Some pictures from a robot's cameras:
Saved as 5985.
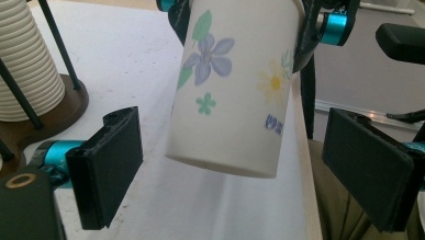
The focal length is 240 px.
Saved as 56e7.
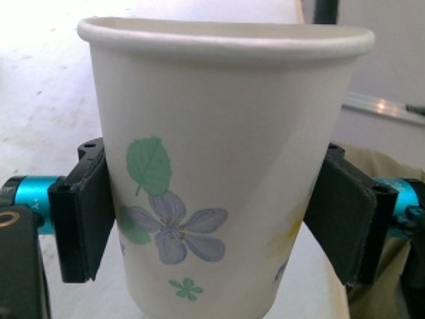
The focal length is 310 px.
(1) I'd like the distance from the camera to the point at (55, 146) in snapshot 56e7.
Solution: 188mm
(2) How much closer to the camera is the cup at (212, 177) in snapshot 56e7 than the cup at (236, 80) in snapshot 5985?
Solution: 29mm
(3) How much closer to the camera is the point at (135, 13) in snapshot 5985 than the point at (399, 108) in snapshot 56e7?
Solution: 691mm
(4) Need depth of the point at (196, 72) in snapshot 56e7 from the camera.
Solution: 54mm
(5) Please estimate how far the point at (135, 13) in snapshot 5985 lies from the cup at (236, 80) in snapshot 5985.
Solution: 458mm
